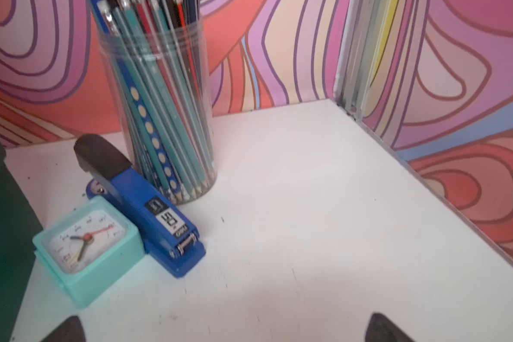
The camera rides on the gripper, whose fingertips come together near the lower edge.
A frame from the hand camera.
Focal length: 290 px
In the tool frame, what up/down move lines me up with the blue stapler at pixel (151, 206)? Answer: The up/down move of the end effector in its own frame that lines it up with the blue stapler at pixel (151, 206) is 3.9 cm down.
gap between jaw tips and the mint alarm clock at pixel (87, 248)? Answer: I'd put it at 15.9 cm.
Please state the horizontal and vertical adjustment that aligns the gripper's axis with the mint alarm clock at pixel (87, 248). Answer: It's 10.6 cm to the left and 5.9 cm down.
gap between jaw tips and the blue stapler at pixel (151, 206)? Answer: I'd put it at 14.5 cm.
